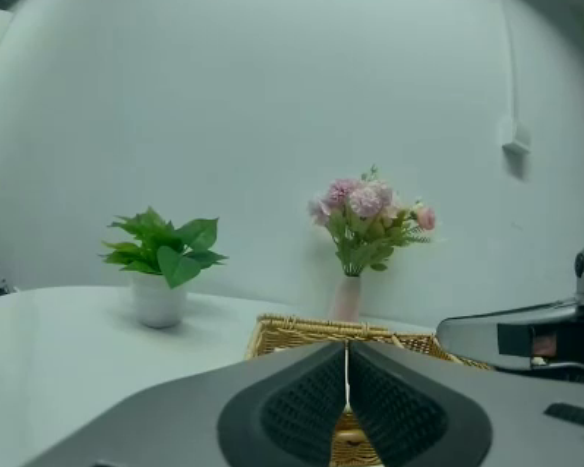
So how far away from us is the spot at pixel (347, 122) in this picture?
Roughly 496 mm.
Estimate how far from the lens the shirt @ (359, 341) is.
Shirt not found.
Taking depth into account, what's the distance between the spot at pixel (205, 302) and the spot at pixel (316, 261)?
Roughly 271 mm.
